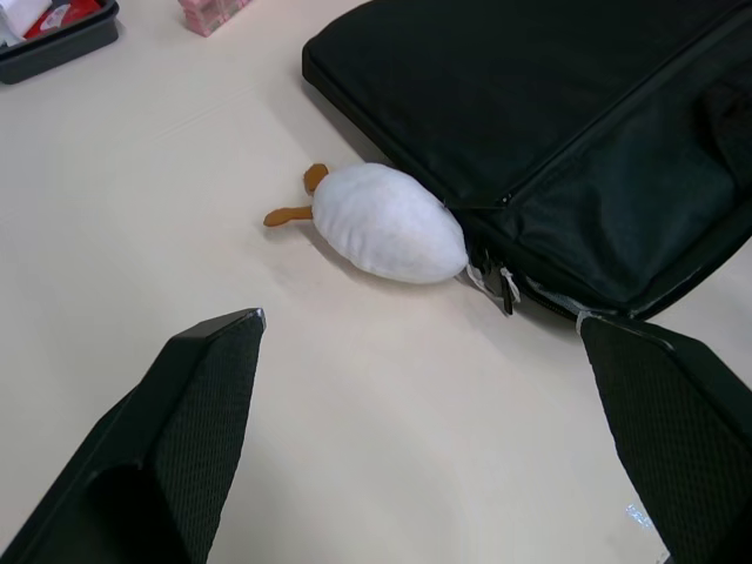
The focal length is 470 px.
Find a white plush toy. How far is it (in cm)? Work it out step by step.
Pixel: (371, 210)
Opposite edges: (355, 265), (397, 172)
Size in pixels = √((397 - 355)² + (265 - 172)²) = 102 px
Physical size ≈ 5.6 cm
Depth = focal length × physical size / size in pixels = 470 × 5.6 / 102 = 25.8 cm
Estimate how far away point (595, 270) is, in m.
0.227
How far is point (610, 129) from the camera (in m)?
0.263
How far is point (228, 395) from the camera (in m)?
0.081
